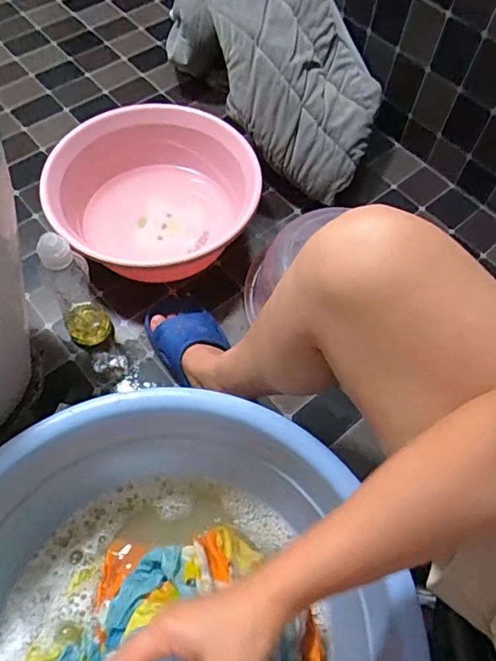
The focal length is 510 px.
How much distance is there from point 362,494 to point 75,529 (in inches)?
17.20

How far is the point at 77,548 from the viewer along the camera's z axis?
0.636 m

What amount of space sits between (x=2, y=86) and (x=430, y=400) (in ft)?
3.966

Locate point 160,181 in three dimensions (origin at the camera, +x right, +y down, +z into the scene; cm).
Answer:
(-16.8, -28.6, 97.5)

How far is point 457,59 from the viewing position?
946 mm

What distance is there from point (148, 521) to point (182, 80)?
0.957 meters

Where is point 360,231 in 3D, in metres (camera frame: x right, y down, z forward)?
(0.085, -0.075, 0.384)

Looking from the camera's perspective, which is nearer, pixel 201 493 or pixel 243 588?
pixel 243 588

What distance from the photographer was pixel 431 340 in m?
0.378

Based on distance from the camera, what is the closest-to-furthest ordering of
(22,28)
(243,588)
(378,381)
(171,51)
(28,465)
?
(243,588)
(378,381)
(28,465)
(171,51)
(22,28)

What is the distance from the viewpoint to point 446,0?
96.0cm

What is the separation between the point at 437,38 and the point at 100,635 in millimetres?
1074

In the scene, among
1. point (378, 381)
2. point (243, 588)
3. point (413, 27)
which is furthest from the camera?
point (413, 27)

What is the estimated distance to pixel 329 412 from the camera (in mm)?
764

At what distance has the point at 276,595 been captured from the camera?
34.8 cm

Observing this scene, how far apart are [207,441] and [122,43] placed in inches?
43.12

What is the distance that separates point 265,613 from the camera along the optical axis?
34.2 centimetres

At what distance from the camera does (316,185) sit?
963 mm

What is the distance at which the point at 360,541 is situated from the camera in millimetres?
346

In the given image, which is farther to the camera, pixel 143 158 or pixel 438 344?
pixel 143 158

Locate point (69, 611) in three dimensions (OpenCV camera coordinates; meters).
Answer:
(-0.212, 0.334, 0.604)

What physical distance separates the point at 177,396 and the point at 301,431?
146mm

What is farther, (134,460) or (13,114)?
(13,114)
